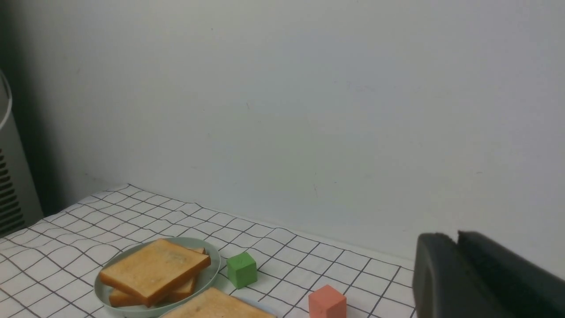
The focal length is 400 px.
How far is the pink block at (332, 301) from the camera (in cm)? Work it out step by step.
Physical size ≈ 4.9 cm
Opposite edges: (308, 301), (346, 301)
Apparent size = 346 − 308 = 38 px
Distance = focal length × physical size ÷ apparent size = 400 × 4.9 ÷ 38 = 51.6 cm
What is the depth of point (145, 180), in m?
0.95
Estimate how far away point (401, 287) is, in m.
0.59
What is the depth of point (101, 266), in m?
0.68
